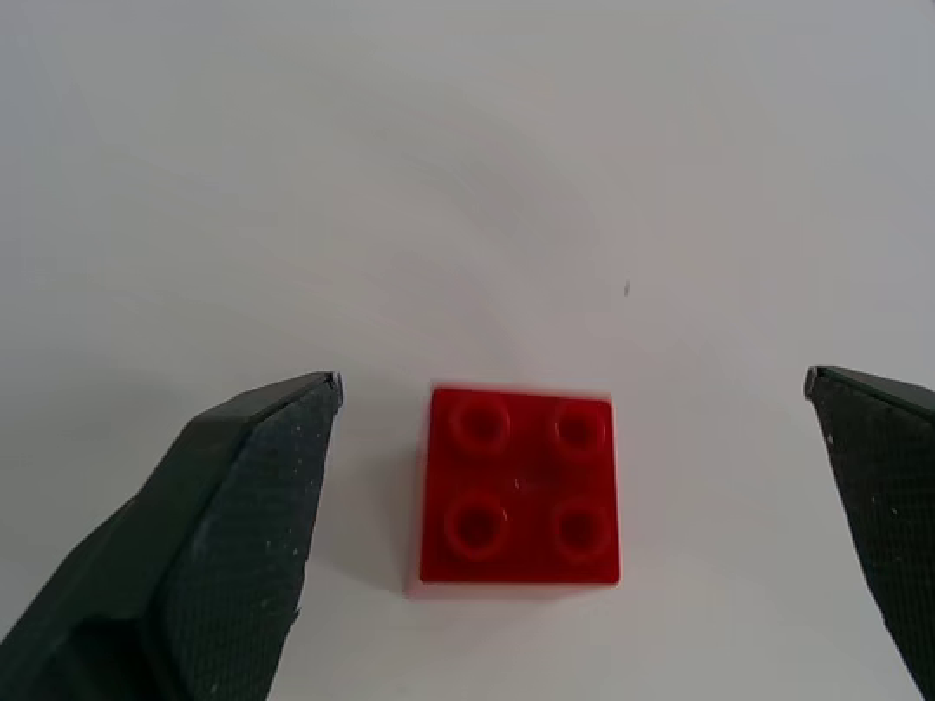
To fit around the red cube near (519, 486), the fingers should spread 3.2 centimeters.
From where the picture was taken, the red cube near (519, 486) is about 11.2 centimeters away.
